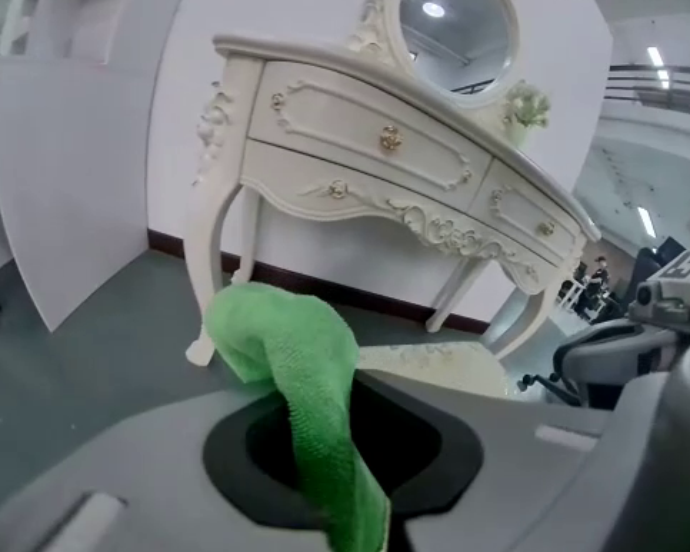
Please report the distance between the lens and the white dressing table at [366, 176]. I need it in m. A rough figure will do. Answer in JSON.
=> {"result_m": 0.32}
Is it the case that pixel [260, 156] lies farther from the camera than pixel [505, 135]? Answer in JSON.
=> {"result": false}
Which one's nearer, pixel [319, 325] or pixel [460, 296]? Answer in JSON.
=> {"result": "pixel [319, 325]"}
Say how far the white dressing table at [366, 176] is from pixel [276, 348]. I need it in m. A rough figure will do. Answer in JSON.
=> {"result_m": 0.30}
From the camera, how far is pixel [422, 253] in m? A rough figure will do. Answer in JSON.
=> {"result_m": 0.93}
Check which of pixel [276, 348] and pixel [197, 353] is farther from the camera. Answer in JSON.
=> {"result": "pixel [197, 353]"}
